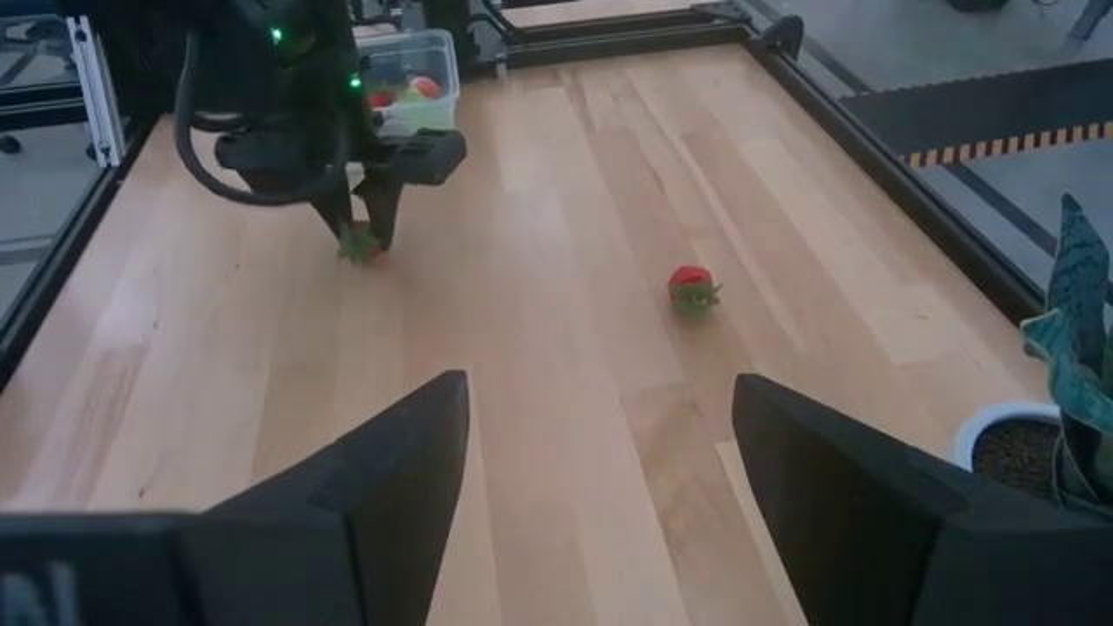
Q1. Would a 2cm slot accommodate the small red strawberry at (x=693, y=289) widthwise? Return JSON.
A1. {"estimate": false}

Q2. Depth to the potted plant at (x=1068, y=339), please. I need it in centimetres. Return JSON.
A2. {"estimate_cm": 14.3}

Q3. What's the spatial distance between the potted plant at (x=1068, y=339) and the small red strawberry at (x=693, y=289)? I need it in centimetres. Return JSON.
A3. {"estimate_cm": 26.9}

